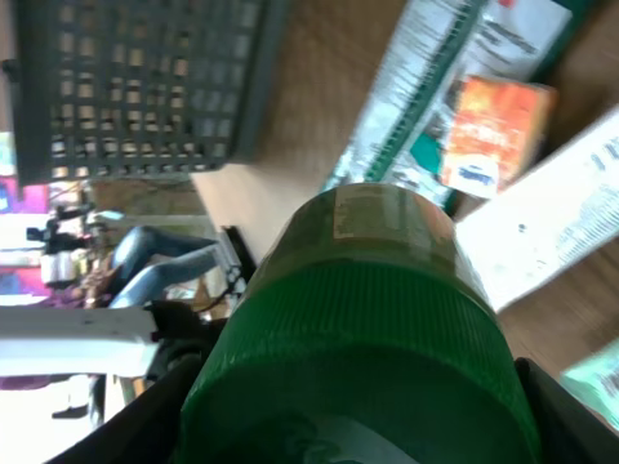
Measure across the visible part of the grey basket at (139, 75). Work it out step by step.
Actual span ≈ 27.8 cm
Edge pixels: (10, 92), (267, 92)
Span in pixels = 267 − 10 = 257 px
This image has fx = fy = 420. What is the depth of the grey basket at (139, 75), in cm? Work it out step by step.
Distance = focal length × actual span ÷ span in pixels = 420 × 27.8 ÷ 257 = 45.4 cm
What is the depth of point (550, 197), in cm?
22.4
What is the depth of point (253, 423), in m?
0.07
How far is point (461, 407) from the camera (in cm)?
6.5
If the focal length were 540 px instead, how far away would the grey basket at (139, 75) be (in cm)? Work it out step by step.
Distance = focal length × actual span ÷ span in pixels = 540 × 27.8 ÷ 257 = 58.4 cm
